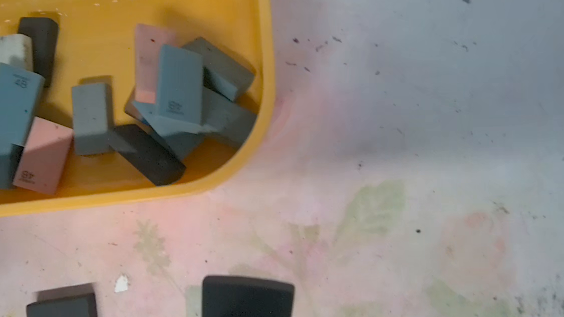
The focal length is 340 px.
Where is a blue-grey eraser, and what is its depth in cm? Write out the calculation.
Location: (16, 89)
Edges: (1, 141), (22, 69)
Span in the image = √((22 − 1)² + (141 − 69)²) = 75 px
Real span ≈ 4.6 cm
Distance from the camera = focal length × real span ÷ span in the image = 340 × 4.6 ÷ 75 = 20.9 cm
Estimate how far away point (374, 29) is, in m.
0.221
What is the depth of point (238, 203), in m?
0.223
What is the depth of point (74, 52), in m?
0.246
